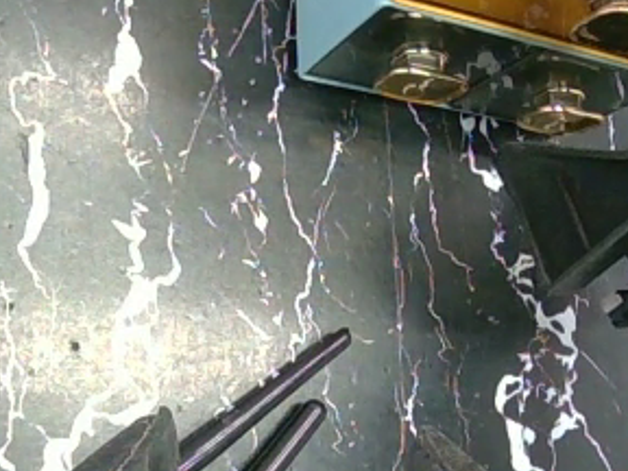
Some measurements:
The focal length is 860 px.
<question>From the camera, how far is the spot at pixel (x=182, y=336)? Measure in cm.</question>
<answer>33.6cm.</answer>
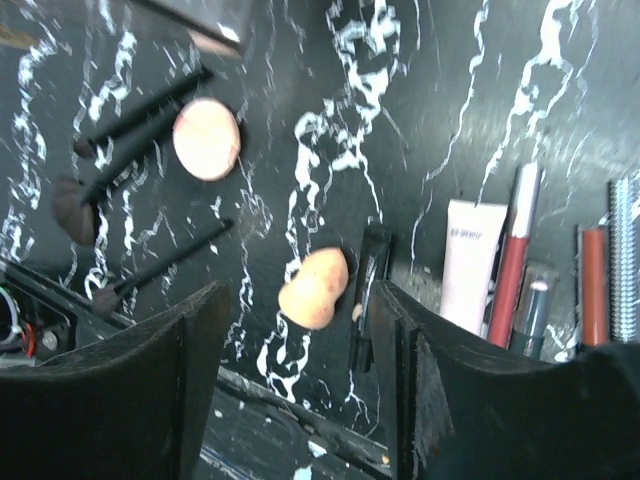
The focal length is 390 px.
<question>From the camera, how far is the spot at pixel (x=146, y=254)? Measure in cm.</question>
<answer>35.1cm.</answer>
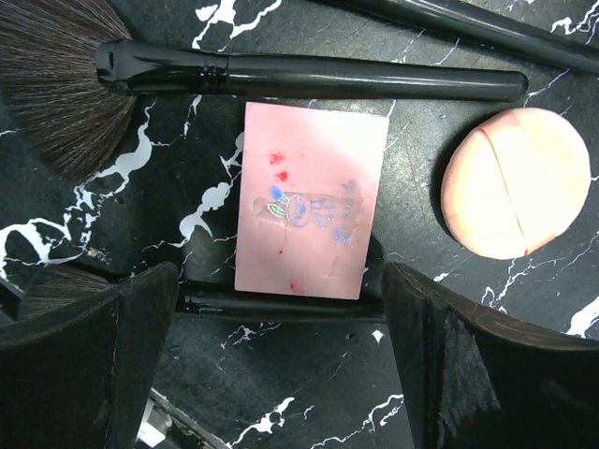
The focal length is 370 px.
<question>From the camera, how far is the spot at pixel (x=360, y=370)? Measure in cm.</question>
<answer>17.7cm.</answer>
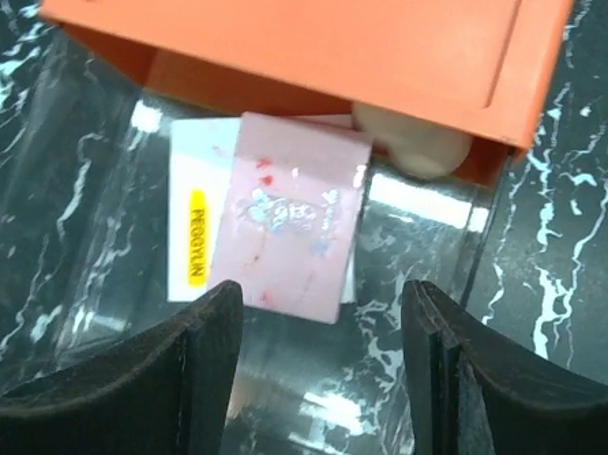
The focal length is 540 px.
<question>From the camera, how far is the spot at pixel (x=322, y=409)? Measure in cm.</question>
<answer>37.1cm.</answer>
